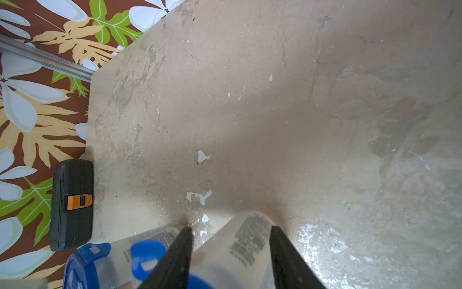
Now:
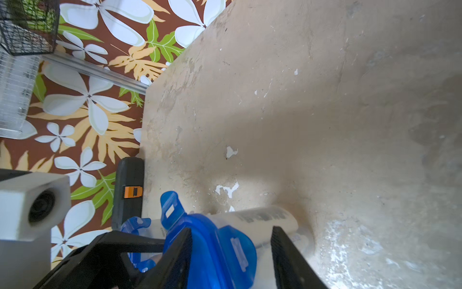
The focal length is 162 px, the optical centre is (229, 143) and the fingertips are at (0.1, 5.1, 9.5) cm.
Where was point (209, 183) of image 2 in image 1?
[178, 190]
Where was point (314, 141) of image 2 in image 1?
[288, 149]
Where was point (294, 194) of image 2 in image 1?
[270, 200]
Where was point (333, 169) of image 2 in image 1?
[306, 176]
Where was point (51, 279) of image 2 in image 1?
out of view
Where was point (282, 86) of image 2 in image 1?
[256, 91]
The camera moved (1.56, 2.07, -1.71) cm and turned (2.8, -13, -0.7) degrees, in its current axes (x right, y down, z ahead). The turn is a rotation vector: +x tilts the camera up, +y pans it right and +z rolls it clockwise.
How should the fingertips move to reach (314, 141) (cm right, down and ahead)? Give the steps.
In image 1: (288, 149)
Lens distortion: small
With the camera's turn undone = (288, 149) rotated by (-2.8, 13, 0.7) degrees = (334, 159)
Parallax in x = 334 − 314 = 20 px
Pixels from centre = 334 − 229 = 105 px
Depth = (focal length × move right − pixels from centre × move ahead) / parallax = (162 × 1.56 − 105 × (-1.71)) / 20 = (252.72 − (-179.55)) / 20 = 432.27 / 20 = 21.6 cm
Right of the camera = (x − centre x) × depth / focal length = (314 − 229) × 21.6 / 162 = 11.3 cm
Down from the camera = (y − centre y) × depth / focal length = (141 − 143) × 21.6 / 162 = -0.3 cm
Offset = (right, down, depth) − fingertips = (11.3, -0.3, 21.6) − (0.1, 5.1, 9.5) = (11.2, -5.4, 12.1) cm
Would closing now pinch that exact spot? no
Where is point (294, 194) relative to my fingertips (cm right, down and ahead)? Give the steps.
In image 1: (270, 200)
Lens distortion: small
With the camera's turn undone = (270, 200) rotated by (-2.8, 13, 0.7) degrees = (313, 216)
Parallax in y = 216 − 194 = 22 px
Pixels from centre = 216 − 143 = 73 px
Depth = (focal length × move down − pixels from centre × move ahead) / parallax = (162 × 2.07 − 73 × (-1.71)) / 22 = (335.34 − (-124.83)) / 22 = 460.17 / 22 = 20.9 cm
Right of the camera ≈ 8.4 cm
Down from the camera ≈ 6.0 cm
Offset = (right, down, depth) − fingertips = (8.4, 6.0, 20.9) − (0.1, 5.1, 9.5) = (8.3, 0.9, 11.4) cm
Would closing now pinch that exact spot? no
